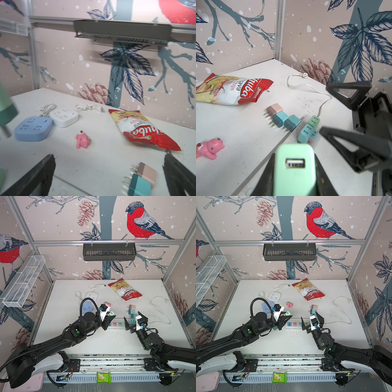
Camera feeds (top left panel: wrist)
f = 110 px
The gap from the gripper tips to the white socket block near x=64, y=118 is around 0.40 meters.
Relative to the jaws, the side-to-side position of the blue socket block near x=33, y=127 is 0.25 meters to the left.
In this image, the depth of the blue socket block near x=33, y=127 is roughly 0.37 meters.
